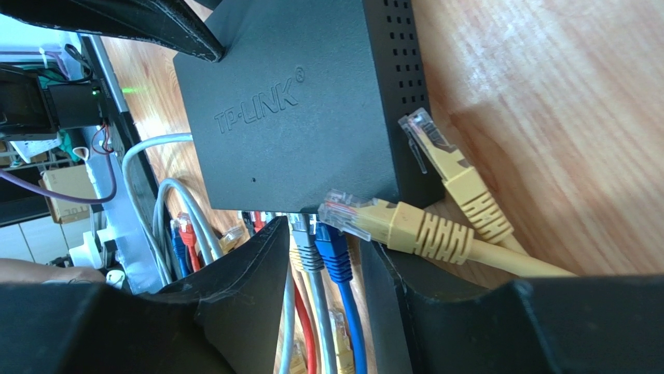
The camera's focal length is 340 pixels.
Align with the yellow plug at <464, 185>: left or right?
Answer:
right
